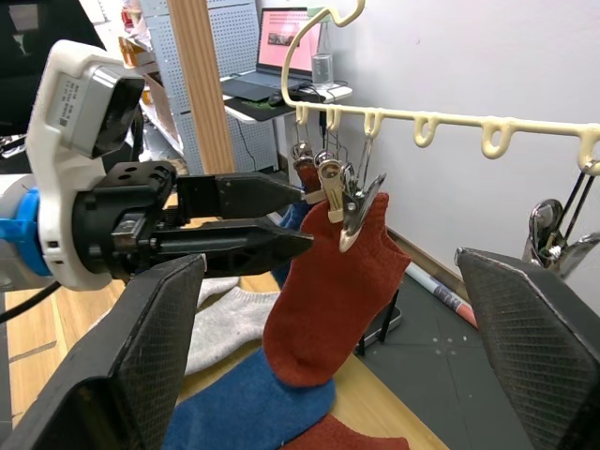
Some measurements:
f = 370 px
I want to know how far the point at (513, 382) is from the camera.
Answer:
3.1 inches
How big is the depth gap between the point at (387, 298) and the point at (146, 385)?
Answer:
8.9 inches
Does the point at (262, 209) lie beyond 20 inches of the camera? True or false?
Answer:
false
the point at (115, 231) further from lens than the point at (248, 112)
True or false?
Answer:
false
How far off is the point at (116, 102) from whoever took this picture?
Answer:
6.2 inches
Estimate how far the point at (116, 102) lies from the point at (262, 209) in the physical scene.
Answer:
3.8 inches
